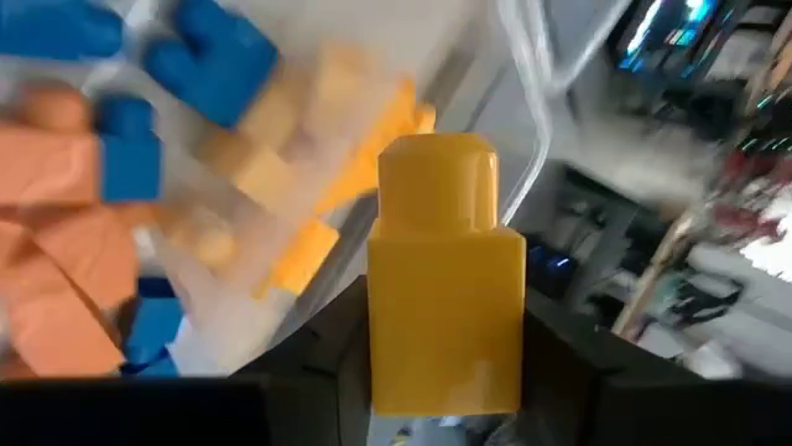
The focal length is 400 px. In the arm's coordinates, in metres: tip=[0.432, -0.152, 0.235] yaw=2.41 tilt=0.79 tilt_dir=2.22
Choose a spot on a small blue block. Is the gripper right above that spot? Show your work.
Small blue block: pixel (130, 165)
Going straight down, the gripper lands at: (155, 128)
Offset right in the picture: about -0.023 m
Offset up in the picture: about -0.011 m
Picture right, in the arm's axes = (cos(yaw), sin(yaw)) = (cos(2.41), sin(2.41)) = (-0.744, 0.668)
Picture up, in the arm's axes = (-sin(yaw), cos(yaw)) = (-0.668, -0.744)
Move = offset right * picture right + offset up * picture up = -0.023 * (-0.744, 0.668) + (-0.011) * (-0.668, -0.744) = (0.024, -0.007) m
New position = tip + move = (0.432, -0.152) + (0.024, -0.007) = (0.456, -0.159) m
Distance to move = sqrt(0.024^2 + (-0.007)^2) = 0.025 m
Lined up (within 0.02 m)? 0.025 >= 0.02, so no
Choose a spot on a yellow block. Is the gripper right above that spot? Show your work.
Yellow block: pixel (447, 259)
Going straight down, the gripper lands at: (155, 128)
Offset right in the picture: about -0.015 m (as if seen from straight overhead; perspective puts the point's pixel right of the landing spot)
Offset up in the picture: about 0.024 m (as if seen from straight overhead; perspective puts the point's pixel below the landing spot)
Picture right, in the arm's axes = (cos(yaw), sin(yaw)) = (cos(2.41), sin(2.41)) = (-0.744, 0.668)
Picture up, in the arm's axes = (-sin(yaw), cos(yaw)) = (-0.668, -0.744)
Move = offset right * picture right + offset up * picture up = -0.015 * (-0.744, 0.668) + 0.024 * (-0.668, -0.744) = (-0.005, -0.028) m
New position = tip + move = (0.432, -0.152) + (-0.005, -0.028) = (0.427, -0.180) m
Distance to move = sqrt((-0.005)^2 + (-0.028)^2) = 0.028 m
Lined up (within 0.02 m)? 0.028 >= 0.02, so no
